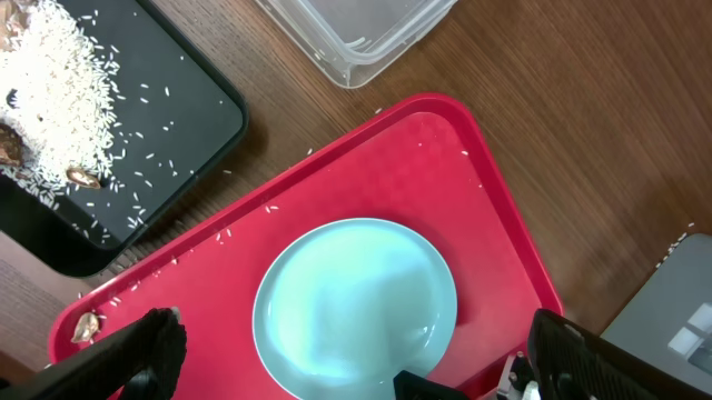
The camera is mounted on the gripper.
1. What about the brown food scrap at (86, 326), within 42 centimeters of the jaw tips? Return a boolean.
True
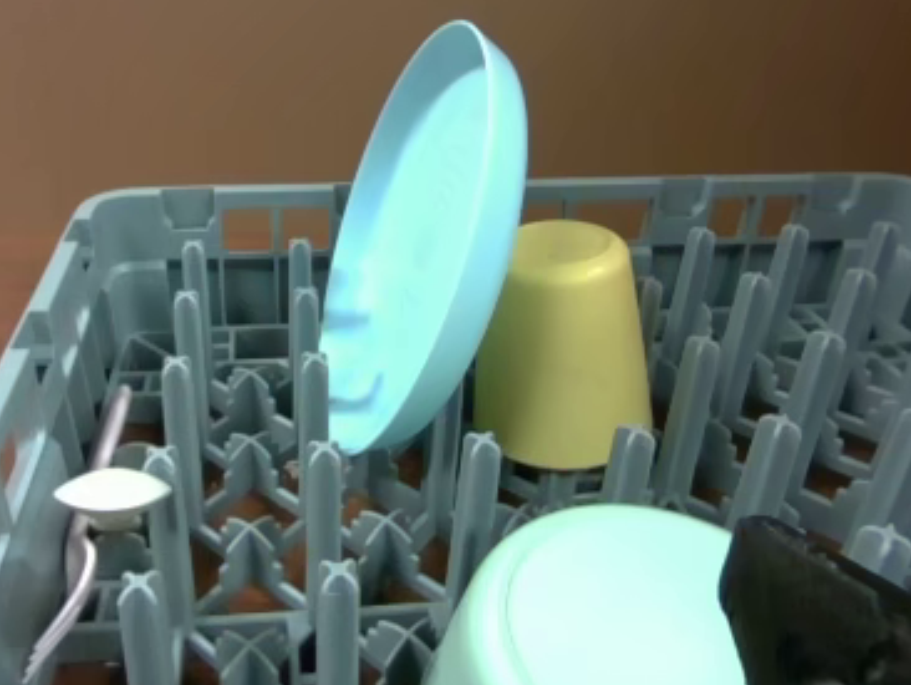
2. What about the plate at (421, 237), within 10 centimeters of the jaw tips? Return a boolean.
False
